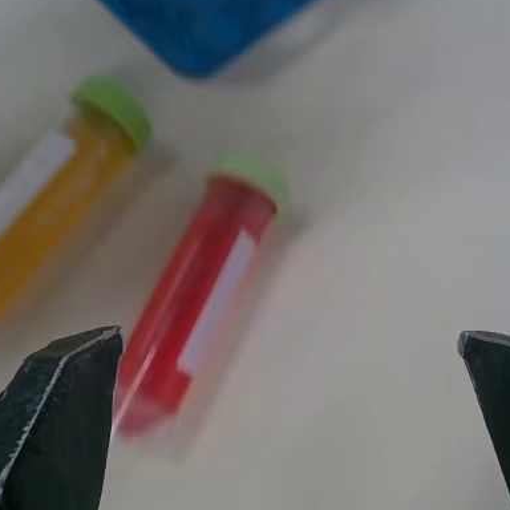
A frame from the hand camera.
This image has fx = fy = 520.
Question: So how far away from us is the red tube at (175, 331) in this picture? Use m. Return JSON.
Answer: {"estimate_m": 0.194}

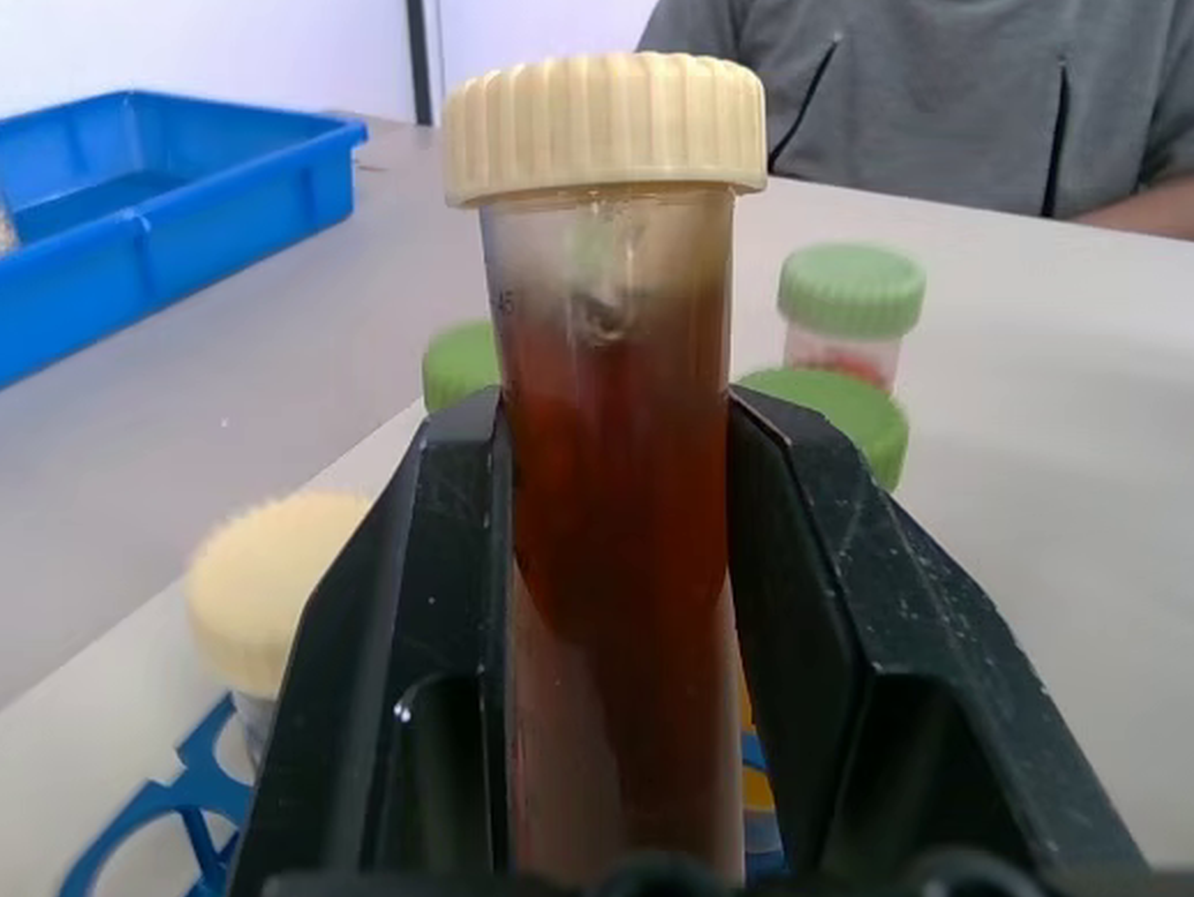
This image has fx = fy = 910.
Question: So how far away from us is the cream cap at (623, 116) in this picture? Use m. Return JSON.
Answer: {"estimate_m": 0.077}

